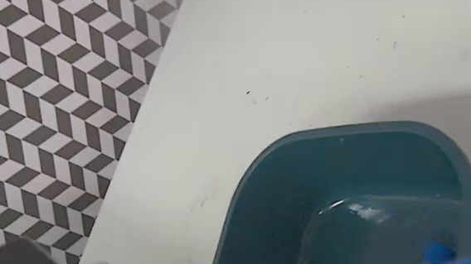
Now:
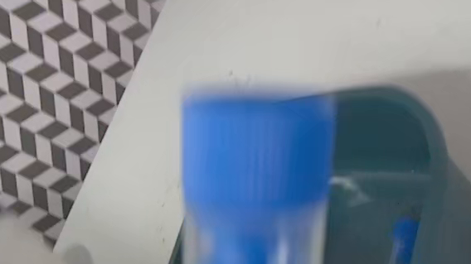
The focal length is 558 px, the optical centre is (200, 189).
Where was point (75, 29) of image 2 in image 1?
[87, 49]
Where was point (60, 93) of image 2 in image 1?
[75, 113]
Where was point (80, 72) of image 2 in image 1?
[93, 91]
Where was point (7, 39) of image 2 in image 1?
[23, 64]
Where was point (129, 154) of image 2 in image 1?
[150, 171]
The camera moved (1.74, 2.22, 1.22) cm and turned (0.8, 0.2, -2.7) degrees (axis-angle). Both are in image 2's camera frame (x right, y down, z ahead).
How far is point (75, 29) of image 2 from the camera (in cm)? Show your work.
Match in image 1: (87, 49)
Lens distortion: small, but non-square pixels can throw off triangulation
Depth ≈ 63.7 cm
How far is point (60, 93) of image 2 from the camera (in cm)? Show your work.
Match in image 1: (75, 113)
Lens distortion: small, but non-square pixels can throw off triangulation
Depth ≈ 64.2 cm
